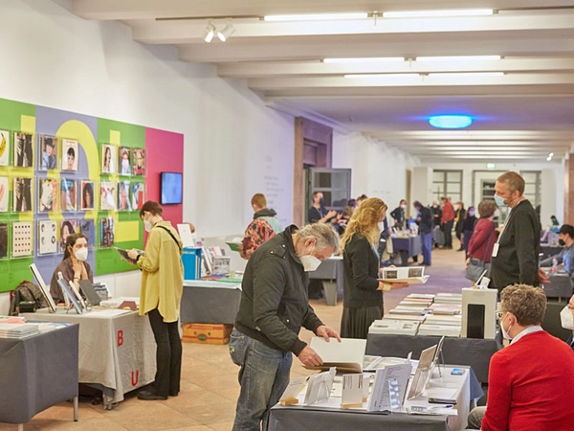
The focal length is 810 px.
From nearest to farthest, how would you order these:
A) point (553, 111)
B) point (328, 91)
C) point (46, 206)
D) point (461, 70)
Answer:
point (46, 206) → point (461, 70) → point (328, 91) → point (553, 111)

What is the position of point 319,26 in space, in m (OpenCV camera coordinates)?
(0.32, -1.88, 8.10)

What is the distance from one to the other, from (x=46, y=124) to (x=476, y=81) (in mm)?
6655

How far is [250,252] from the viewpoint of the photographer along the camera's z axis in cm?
884

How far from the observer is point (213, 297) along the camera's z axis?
843cm

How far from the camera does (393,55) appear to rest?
908 cm

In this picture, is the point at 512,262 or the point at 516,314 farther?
the point at 512,262

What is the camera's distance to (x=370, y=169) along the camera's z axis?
22375 mm

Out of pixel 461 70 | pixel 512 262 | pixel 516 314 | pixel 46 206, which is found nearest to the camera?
pixel 516 314

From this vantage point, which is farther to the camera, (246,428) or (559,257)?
(559,257)

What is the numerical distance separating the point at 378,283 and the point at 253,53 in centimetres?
457

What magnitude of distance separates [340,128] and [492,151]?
10493mm

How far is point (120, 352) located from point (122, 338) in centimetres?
10

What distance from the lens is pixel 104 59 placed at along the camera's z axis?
8.03 m

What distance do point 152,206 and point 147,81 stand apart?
10.1ft

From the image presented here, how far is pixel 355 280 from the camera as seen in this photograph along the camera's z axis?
18.3 feet

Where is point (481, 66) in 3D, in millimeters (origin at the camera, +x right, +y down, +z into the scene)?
(2421, -1850, 10133)

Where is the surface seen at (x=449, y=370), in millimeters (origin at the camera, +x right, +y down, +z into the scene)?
(837, 797, 4203)

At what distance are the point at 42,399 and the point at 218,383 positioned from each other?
196 centimetres

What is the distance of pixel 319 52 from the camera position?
29.8 feet

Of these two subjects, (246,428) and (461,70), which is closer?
(246,428)

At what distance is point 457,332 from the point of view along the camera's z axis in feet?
16.1

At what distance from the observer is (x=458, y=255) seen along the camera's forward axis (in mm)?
23594
